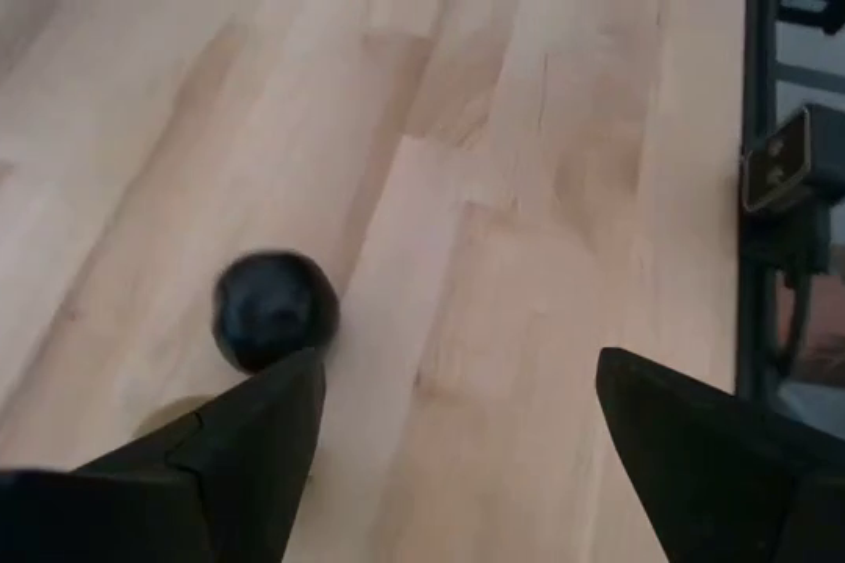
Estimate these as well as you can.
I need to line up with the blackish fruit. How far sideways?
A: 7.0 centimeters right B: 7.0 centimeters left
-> B
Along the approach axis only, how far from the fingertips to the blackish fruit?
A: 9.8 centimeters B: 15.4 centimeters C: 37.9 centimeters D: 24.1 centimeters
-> A
